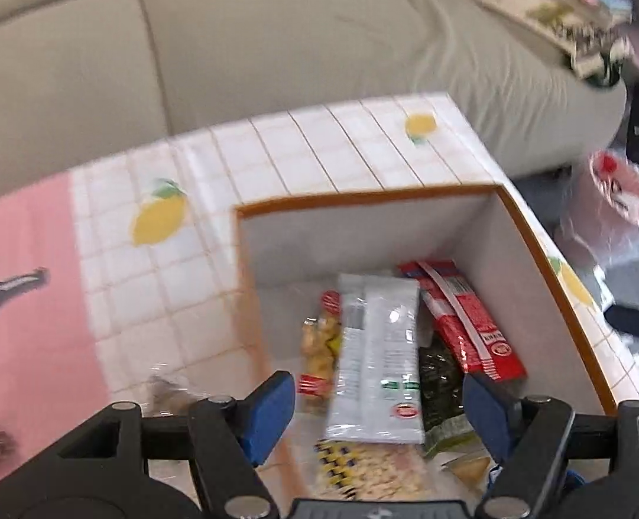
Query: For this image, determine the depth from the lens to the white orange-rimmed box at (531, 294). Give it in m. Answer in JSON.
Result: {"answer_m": 0.317}
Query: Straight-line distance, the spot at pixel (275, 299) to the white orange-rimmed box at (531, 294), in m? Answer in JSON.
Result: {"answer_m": 0.210}
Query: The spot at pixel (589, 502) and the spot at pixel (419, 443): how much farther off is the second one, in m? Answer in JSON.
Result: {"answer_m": 0.225}
